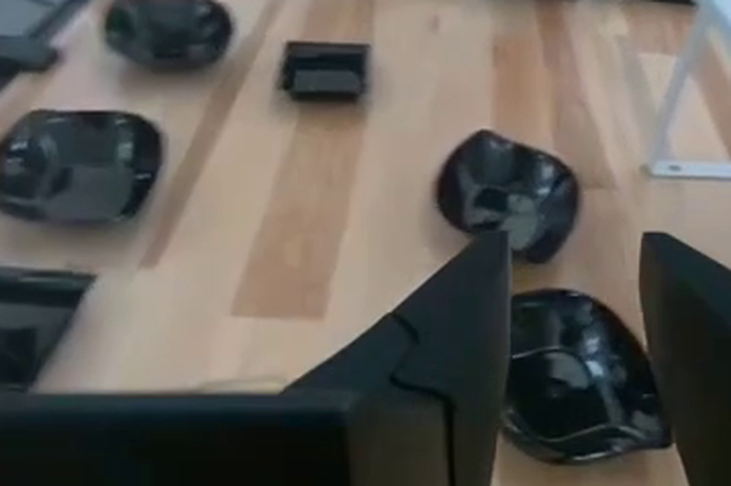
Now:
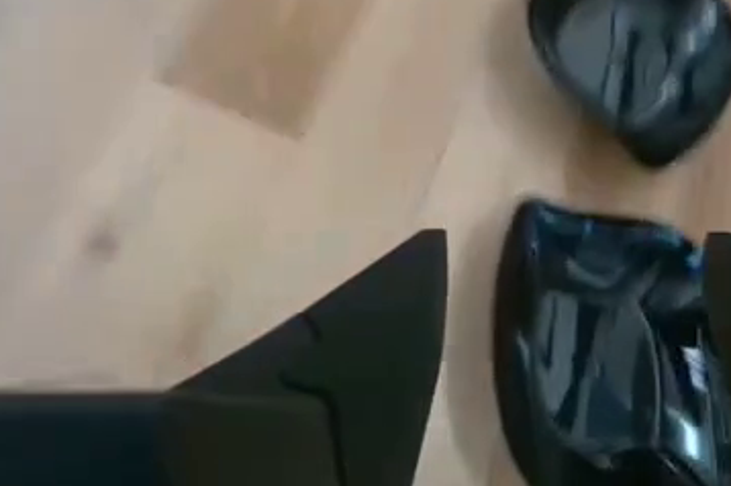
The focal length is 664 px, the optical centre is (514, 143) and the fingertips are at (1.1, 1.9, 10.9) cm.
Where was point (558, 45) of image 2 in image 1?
[465, 221]
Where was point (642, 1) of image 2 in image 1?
[505, 176]
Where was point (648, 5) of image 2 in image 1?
[509, 177]
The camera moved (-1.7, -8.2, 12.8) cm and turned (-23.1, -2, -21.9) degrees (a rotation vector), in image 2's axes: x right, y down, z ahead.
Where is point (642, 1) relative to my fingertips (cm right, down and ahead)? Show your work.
Match in image 1: (505, 176)
Lens distortion: small
Without the rotation = (505, 176) rotated by (23.1, 2, 21.9) degrees = (569, -97)
Parallax in y = -97 - 1 = -98 px
Pixels from centre = -97 - 143 = -240 px
Depth = (focal length * move down - pixels from centre * move ahead) / parallax = (664 * (-8.2) - (-240) * 12.8) / (-98) = (-5444.8 - (-3072)) / (-98) = -2372.8 / (-98) = 24.2 cm
Right of the camera = (x - centre x) * depth / focal length = (642 - 514) * 24.2 / 664 = 4.7 cm
Down from the camera = (y - centre y) * depth / focal length = (1 - 143) * 24.2 / 664 = -5.2 cm
Offset = (right, down, depth) - fingertips = (4.7, -5.2, 24.2) - (1.1, 1.9, 10.9) = (3.6, -7.1, 13.3) cm
Would the fingertips close on that exact spot? no
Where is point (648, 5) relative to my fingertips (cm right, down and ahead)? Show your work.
Match in image 1: (509, 177)
Lens distortion: small
Without the rotation = (509, 177) rotated by (23.1, 2, 21.9) degrees = (573, -94)
Parallax in y = -94 - 5 = -99 px
Pixels from centre = -94 - 143 = -237 px
Depth = (focal length * move down - pixels from centre * move ahead) / parallax = (664 * (-8.2) - (-237) * 12.8) / (-99) = (-5444.8 - (-3033.6)) / (-99) = -2411.2 / (-99) = 24.4 cm
Right of the camera = (x - centre x) * depth / focal length = (648 - 514) * 24.4 / 664 = 4.9 cm
Down from the camera = (y - centre y) * depth / focal length = (5 - 143) * 24.4 / 664 = -5.1 cm
Offset = (right, down, depth) - fingertips = (4.9, -5.1, 24.4) - (1.1, 1.9, 10.9) = (3.8, -7.0, 13.5) cm
Would the fingertips close on that exact spot? no
